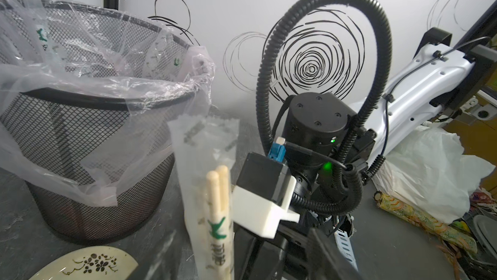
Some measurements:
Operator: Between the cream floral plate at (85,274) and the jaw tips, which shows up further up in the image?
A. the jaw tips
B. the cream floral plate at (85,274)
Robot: A
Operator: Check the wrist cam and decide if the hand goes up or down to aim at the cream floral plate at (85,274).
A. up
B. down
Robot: B
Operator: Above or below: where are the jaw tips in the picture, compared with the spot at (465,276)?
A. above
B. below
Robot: A
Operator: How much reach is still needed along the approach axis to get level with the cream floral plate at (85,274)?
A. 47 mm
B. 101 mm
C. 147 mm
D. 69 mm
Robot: B
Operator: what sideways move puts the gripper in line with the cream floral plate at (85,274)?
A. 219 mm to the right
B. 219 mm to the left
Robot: B
